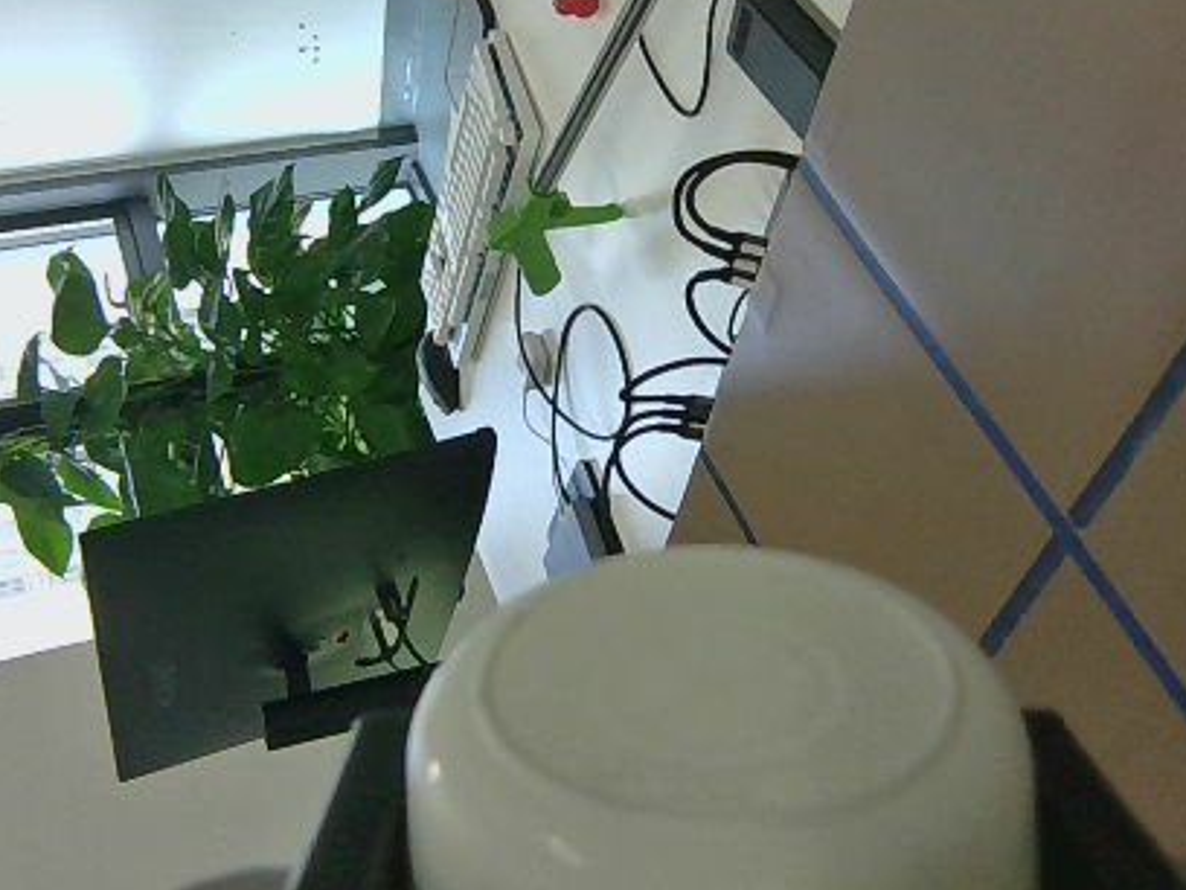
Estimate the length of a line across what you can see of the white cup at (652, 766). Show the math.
True size: about 5.6 cm
Edges: (408, 766), (1030, 766)
Size in the image = 1030 - 408 = 622 px
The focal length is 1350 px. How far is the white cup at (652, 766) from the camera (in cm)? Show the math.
Distance = focal length * true size / size in the image = 1350 * 5.6 / 622 = 12.2 cm
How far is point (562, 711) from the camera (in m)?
0.12
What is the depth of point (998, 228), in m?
0.57
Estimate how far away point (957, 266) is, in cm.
59.6
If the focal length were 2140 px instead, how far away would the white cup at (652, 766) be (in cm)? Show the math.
Distance = focal length * true size / size in the image = 2140 * 5.6 / 622 = 19.3 cm
